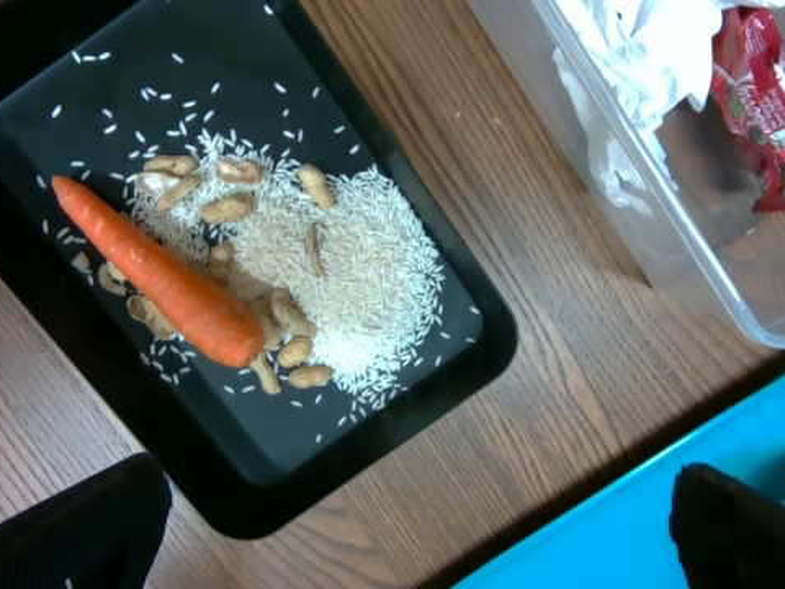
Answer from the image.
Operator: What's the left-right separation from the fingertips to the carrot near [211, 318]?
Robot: My estimate is 10.4 centimetres to the left.
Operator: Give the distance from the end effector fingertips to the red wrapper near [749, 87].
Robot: It measures 26.1 centimetres.
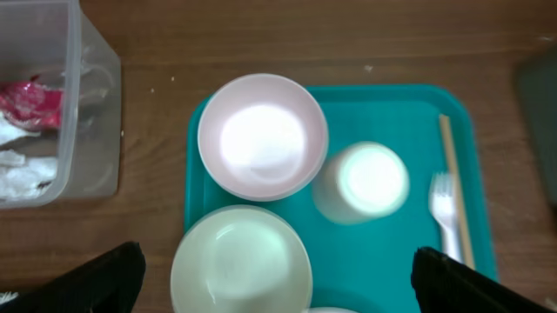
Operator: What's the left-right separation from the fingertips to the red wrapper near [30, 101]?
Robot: My estimate is 25.5 centimetres to the left.
